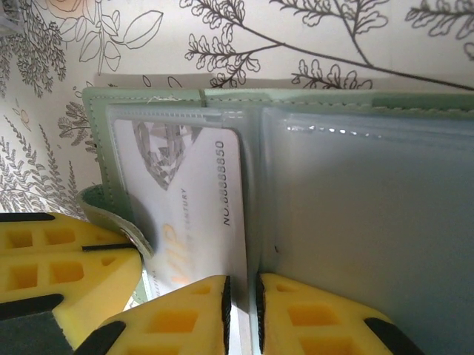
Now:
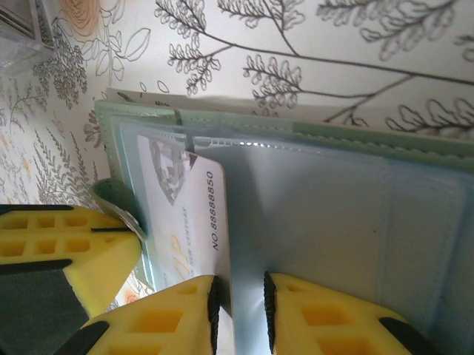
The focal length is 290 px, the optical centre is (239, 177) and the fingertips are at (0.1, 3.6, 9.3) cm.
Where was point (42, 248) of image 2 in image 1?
[19, 279]
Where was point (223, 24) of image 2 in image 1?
[269, 16]
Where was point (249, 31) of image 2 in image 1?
[307, 30]
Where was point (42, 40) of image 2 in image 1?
[4, 10]
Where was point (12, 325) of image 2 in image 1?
out of view
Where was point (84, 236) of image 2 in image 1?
[73, 257]
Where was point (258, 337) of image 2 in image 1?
out of view
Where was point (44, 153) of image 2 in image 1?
[0, 145]
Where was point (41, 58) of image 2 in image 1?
[1, 33]
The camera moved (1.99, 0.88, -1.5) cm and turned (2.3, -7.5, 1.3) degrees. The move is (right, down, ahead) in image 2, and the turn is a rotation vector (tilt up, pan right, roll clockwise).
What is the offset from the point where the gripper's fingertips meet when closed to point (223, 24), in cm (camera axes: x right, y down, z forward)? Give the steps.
Match in image 1: (269, 16)
Lens distortion: small
With the camera's turn undone = (269, 16) rotated by (-2.3, 7.5, -1.3) degrees = (303, 27)
Shift in x = 303 - 223 = 80 px
Pixels from centre = 303 - 239 = 64 px
Depth = (focal length * move right - pixels from centre * move ahead) / shift = (290 * 1.99 - 64 * (-1.5)) / 80 = (577.1 - (-96)) / 80 = 673.1 / 80 = 8.4 cm
Right of the camera = (x - centre x) * depth / focal length = (223 - 239) * 8.4 / 290 = -0.5 cm
Down from the camera = (y - centre y) * depth / focal length = (24 - 177) * 8.4 / 290 = -4.4 cm
Offset = (right, down, depth) - fingertips = (-0.5, -4.4, 8.4) - (0.1, 3.6, 9.3) = (-0.6, -8.0, -0.9) cm
If I closed now, would that point be between the fingertips? no
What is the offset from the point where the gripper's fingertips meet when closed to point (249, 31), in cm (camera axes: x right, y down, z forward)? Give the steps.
Match in image 1: (307, 30)
Lens distortion: small
With the camera's turn undone = (307, 30) rotated by (-2.3, 7.5, -1.3) degrees = (343, 37)
Shift in x = 343 - 249 = 94 px
Pixels from centre = 343 - 239 = 104 px
Depth = (focal length * move right - pixels from centre * move ahead) / shift = (290 * 1.99 - 104 * (-1.5)) / 94 = (577.1 - (-156)) / 94 = 733.1 / 94 = 7.8 cm
Right of the camera = (x - centre x) * depth / focal length = (249 - 239) * 7.8 / 290 = 0.3 cm
Down from the camera = (y - centre y) * depth / focal length = (31 - 177) * 7.8 / 290 = -3.9 cm
Offset = (right, down, depth) - fingertips = (0.3, -3.9, 7.8) - (0.1, 3.6, 9.3) = (0.2, -7.5, -1.5) cm
If I closed now, would that point be between the fingertips? no
